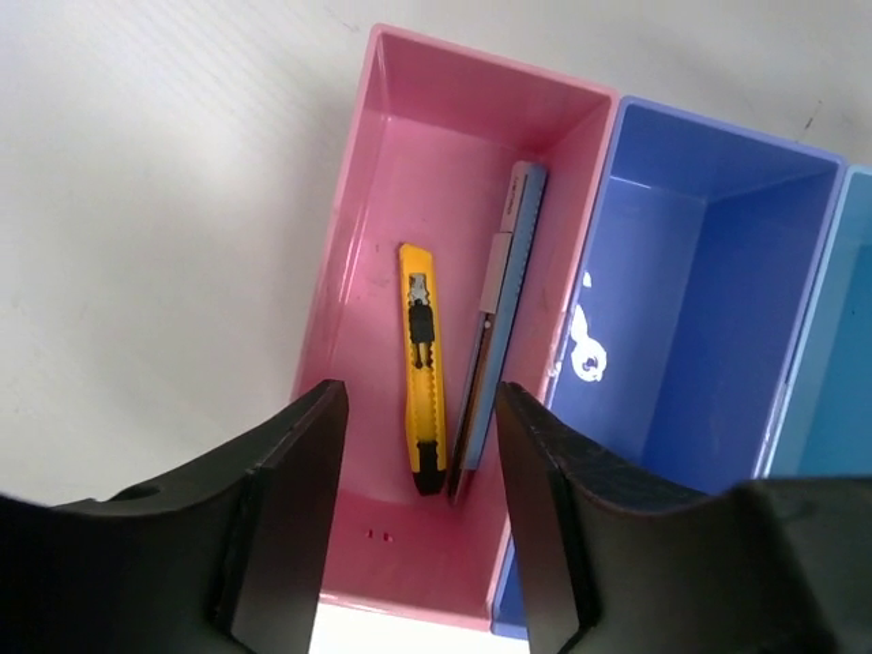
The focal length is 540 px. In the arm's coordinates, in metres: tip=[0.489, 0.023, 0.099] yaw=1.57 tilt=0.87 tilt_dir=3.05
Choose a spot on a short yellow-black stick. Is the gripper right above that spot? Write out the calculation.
Short yellow-black stick: pixel (424, 360)
Where the gripper would land: (408, 370)
Error right in the picture ≈ 0.007 m
Error up in the picture ≈ 0.004 m
Picture right, in the arm's axes = (cos(yaw), sin(yaw)) = (cos(1.57), sin(1.57)) = (0.001, 1.000)
Picture up, in the arm's axes = (-sin(yaw), cos(yaw)) = (-1.000, 0.001)
Move = error right × picture right + error up × picture up = 0.007 × (0.001, 1.000) + 0.004 × (-1.000, 0.001) = (-0.004, 0.007) m
New position = tip + move = (0.489, 0.023) + (-0.004, 0.007) = (0.485, 0.030) m
Length of the move = √((-0.004)² + 0.007²) = 0.008 m
Lined up (within 0.02 m)? 0.008 < 0.02, so yes
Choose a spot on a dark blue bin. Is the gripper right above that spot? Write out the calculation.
Dark blue bin: pixel (709, 301)
Where the gripper would land: (408, 370)
Error right in the picture ≈ 0.121 m
Error up in the picture ≈ 0.026 m
Picture right, in the arm's axes = (cos(yaw), sin(yaw)) = (cos(1.57), sin(1.57)) = (0.001, 1.000)
Picture up, in the arm's axes = (-sin(yaw), cos(yaw)) = (-1.000, 0.001)
Move = error right × picture right + error up × picture up = 0.121 × (0.001, 1.000) + 0.026 × (-1.000, 0.001) = (-0.026, 0.121) m
New position = tip + move = (0.489, 0.023) + (-0.026, 0.121) = (0.463, 0.144) m
Length of the move = √((-0.026)² + 0.121²) = 0.124 m
Lined up (within 0.02 m)? 0.124 ≥ 0.02, so no
